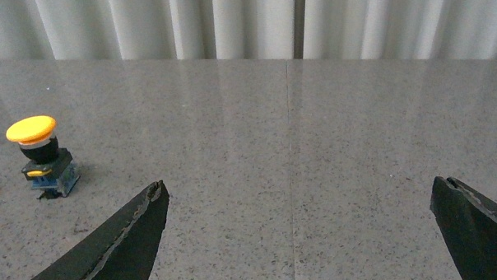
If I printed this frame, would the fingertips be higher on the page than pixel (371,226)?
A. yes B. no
A. yes
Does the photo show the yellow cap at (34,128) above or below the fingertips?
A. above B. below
A. above
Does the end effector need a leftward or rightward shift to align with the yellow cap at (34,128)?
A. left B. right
A. left
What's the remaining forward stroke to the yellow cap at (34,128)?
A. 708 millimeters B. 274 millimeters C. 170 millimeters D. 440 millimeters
C. 170 millimeters
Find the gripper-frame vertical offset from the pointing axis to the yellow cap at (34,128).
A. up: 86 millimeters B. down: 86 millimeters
B. down: 86 millimeters
